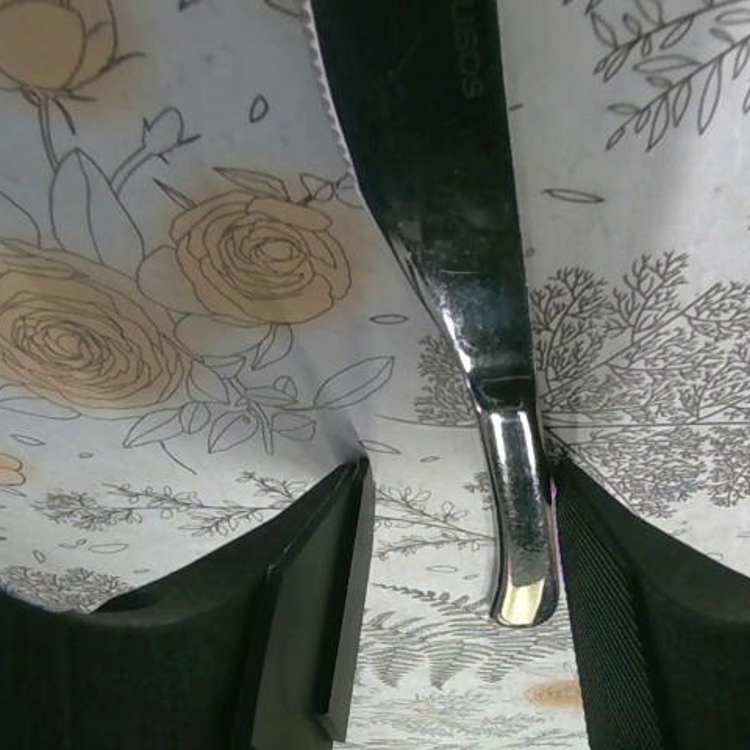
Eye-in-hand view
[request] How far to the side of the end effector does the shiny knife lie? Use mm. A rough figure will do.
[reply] left 5
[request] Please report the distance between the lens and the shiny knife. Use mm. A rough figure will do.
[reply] 79
